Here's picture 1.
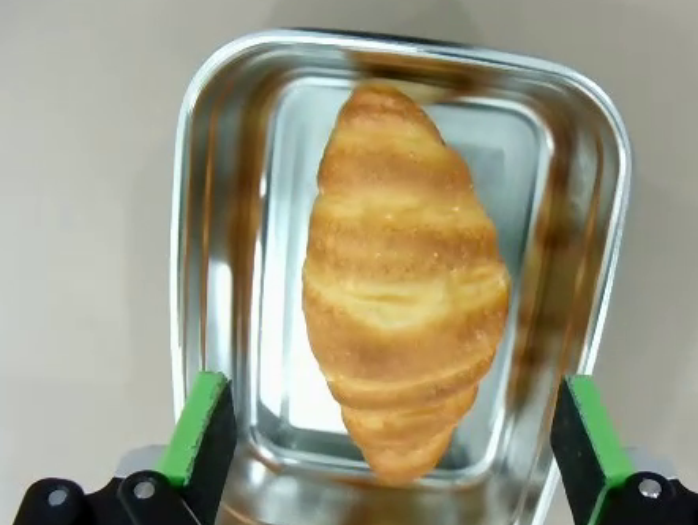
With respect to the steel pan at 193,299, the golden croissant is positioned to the right in the frame.
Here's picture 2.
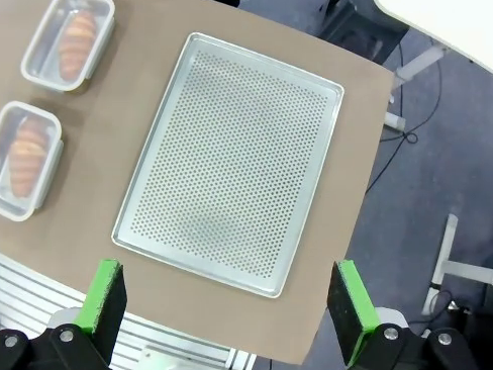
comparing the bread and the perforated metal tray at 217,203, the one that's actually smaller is the bread.
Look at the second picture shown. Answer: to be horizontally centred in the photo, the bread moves right.
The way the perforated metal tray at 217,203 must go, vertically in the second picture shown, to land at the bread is up.
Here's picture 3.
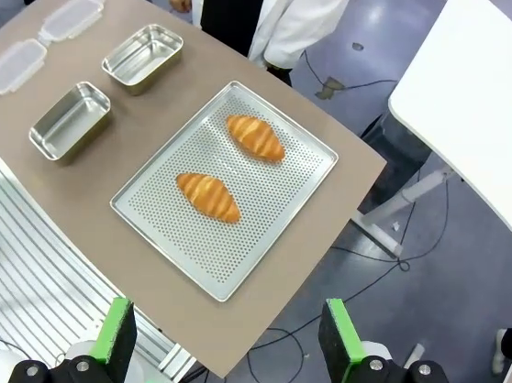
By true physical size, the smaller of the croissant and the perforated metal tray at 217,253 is the croissant.
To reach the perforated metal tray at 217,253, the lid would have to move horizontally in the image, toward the right.
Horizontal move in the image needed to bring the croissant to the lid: left.
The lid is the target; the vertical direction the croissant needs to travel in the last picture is up.
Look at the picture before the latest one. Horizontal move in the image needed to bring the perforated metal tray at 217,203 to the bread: left.
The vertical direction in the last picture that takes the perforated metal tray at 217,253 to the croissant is up.
